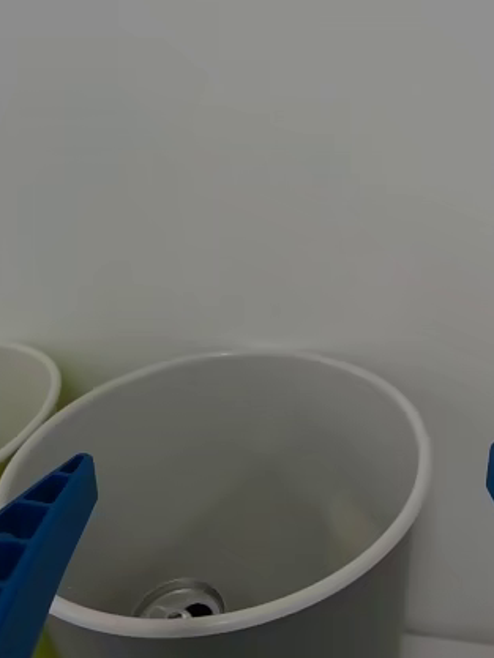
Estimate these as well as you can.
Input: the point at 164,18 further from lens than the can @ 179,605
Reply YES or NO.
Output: NO
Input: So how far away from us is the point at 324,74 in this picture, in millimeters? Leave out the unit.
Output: 316
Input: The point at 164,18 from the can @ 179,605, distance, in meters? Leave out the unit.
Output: 0.354
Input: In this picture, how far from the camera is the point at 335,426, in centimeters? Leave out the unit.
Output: 37.8
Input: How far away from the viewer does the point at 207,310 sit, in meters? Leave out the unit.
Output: 0.399
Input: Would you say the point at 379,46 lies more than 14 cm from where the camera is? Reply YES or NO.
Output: YES
